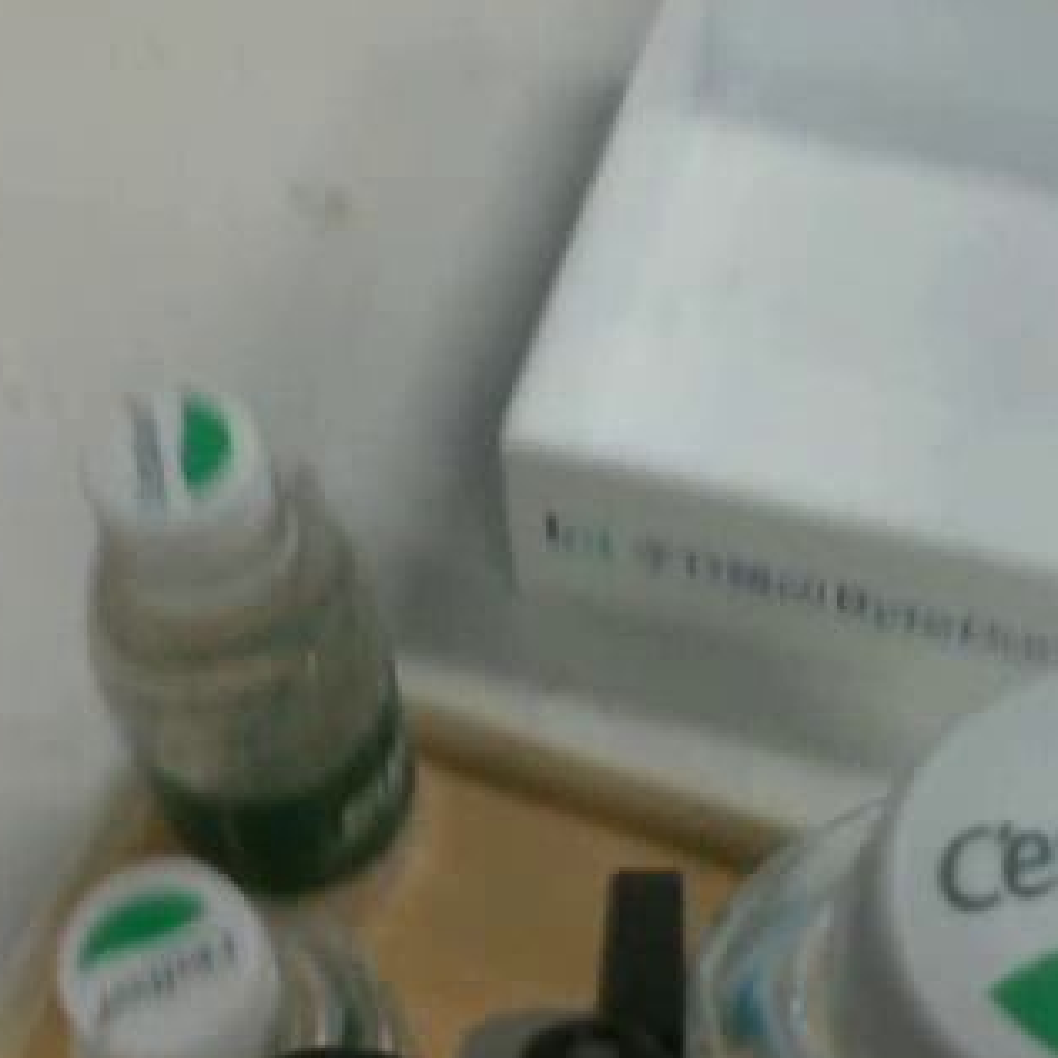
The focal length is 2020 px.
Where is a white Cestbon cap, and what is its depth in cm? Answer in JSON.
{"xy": [179, 480], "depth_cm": 35.7}
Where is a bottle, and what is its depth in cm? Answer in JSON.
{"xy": [185, 989], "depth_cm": 30.8}
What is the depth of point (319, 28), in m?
0.623
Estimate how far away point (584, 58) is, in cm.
61.6
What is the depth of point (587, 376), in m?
0.550
